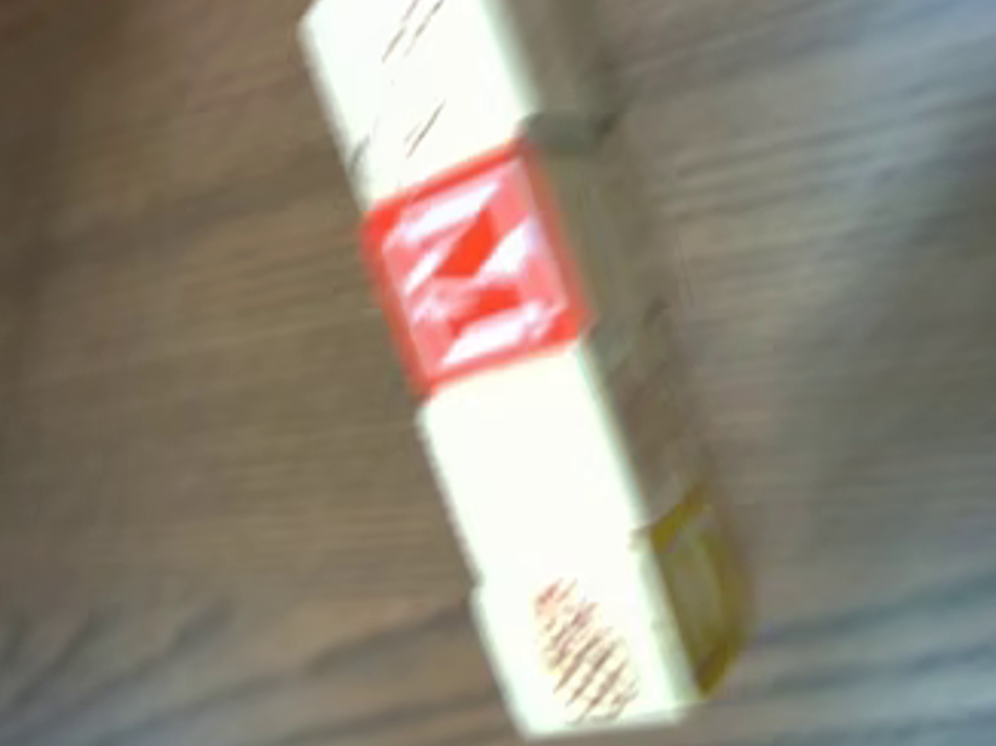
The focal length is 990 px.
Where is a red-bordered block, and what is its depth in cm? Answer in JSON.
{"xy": [478, 285], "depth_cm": 14.8}
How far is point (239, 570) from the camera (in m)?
0.229
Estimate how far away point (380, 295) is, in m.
0.192
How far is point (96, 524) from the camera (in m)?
0.247
